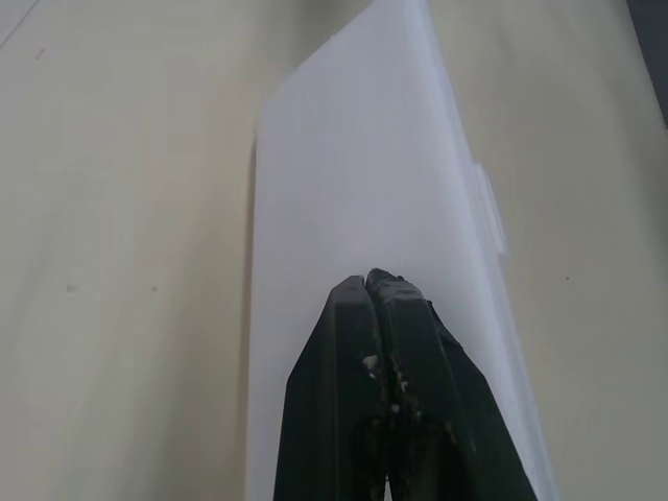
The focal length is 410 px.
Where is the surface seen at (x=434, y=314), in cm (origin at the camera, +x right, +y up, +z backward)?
(1.8, -1.1, -7.3)

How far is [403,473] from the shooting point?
6.1cm

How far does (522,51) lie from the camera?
29.7 centimetres

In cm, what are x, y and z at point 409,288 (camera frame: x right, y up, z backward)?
(1.4, -0.7, -7.8)

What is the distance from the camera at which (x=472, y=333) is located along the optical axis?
0.290 ft

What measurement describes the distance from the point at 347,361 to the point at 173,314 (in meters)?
0.14

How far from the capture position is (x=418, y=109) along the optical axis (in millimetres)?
118

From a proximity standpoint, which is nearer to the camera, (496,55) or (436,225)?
(436,225)

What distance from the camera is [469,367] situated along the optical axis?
64 mm

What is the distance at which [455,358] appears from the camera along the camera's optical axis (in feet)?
0.21

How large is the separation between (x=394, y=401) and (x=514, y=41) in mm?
325

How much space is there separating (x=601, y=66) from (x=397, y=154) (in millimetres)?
276

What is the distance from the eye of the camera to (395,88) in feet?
0.41

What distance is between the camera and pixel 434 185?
0.11m

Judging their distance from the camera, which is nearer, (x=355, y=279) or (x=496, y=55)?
(x=355, y=279)

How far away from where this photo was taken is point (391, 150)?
0.386ft

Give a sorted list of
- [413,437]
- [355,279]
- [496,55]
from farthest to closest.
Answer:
[496,55]
[355,279]
[413,437]

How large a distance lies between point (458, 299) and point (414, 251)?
0.054 feet

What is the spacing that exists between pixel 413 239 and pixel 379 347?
4.3 centimetres

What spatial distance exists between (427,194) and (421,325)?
4.8 centimetres

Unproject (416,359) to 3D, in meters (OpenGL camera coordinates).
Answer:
(0.013, -0.016, -0.063)

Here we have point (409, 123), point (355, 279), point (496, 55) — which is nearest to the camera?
point (355, 279)

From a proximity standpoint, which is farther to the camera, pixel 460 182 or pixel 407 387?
pixel 460 182
